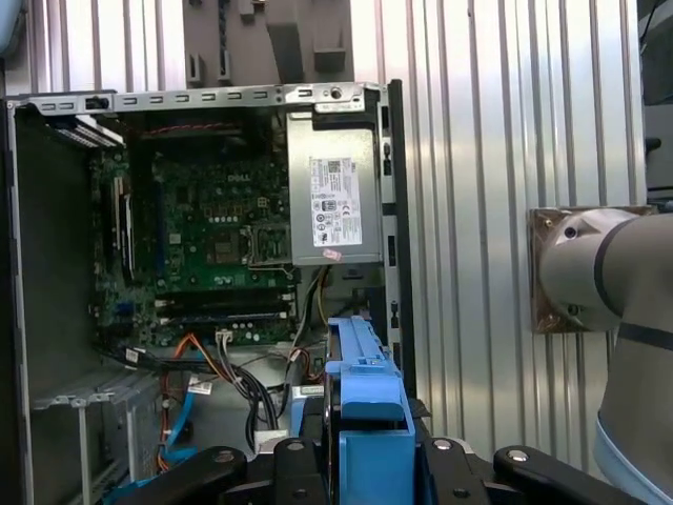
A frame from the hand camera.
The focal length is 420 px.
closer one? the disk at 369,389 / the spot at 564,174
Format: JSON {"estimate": "disk at 369,389"}
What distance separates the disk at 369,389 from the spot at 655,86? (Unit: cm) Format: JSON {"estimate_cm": 177.3}
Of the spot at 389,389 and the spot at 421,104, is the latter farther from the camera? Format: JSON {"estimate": true}
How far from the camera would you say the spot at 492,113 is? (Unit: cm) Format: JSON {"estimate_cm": 53.4}
